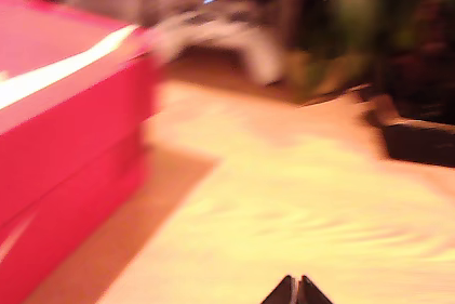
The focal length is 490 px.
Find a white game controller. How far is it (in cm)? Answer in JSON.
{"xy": [221, 26], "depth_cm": 54.9}
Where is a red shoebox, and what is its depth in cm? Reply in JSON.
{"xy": [34, 173], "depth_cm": 24.2}
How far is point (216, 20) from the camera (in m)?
0.556
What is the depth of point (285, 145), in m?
0.447
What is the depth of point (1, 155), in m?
0.218
